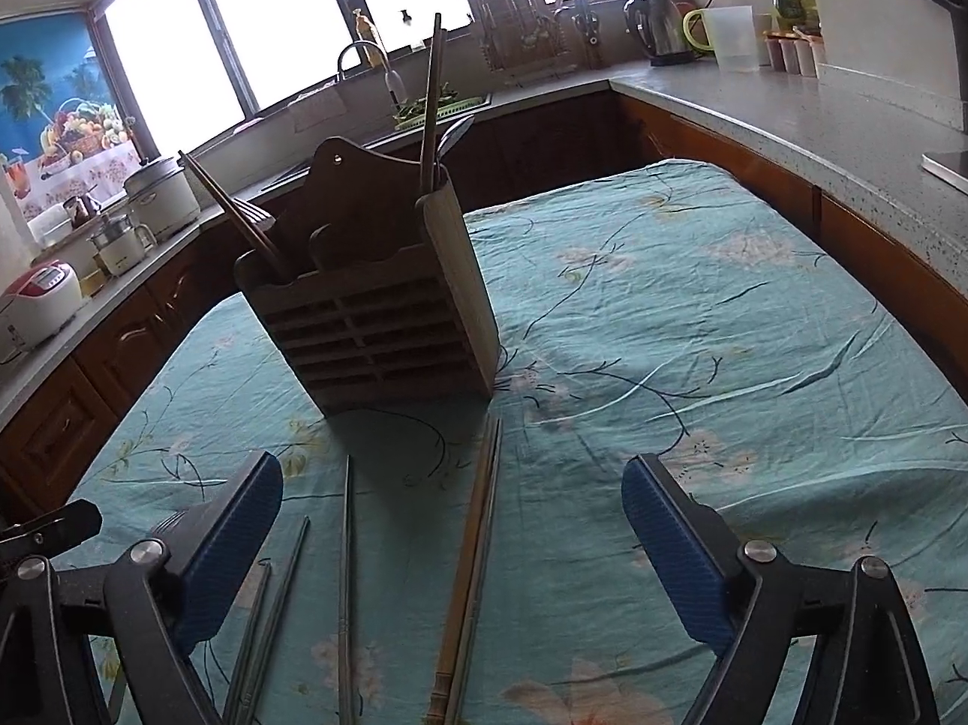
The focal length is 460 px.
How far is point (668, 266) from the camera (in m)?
0.330
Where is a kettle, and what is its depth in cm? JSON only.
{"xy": [654, 18], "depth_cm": 95.8}
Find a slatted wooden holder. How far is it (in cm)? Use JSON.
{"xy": [387, 316], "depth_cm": 26.5}
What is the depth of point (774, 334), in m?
0.231
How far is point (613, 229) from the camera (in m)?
0.413
